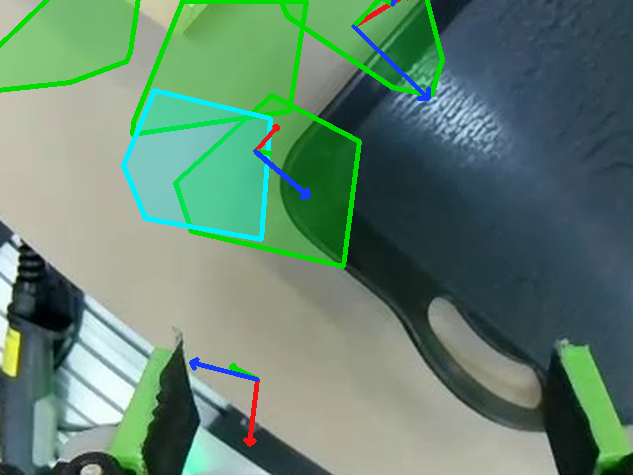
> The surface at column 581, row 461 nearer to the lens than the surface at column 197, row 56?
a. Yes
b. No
a
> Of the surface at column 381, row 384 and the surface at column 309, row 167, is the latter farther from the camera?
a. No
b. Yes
a
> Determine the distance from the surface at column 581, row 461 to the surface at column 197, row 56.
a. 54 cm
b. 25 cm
b
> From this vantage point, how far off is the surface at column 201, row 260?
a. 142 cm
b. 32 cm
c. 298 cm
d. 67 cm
b
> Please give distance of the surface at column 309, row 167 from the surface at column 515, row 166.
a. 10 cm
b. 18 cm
a
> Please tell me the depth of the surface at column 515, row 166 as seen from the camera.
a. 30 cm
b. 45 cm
a
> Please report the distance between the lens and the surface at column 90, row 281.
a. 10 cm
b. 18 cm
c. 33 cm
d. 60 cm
c
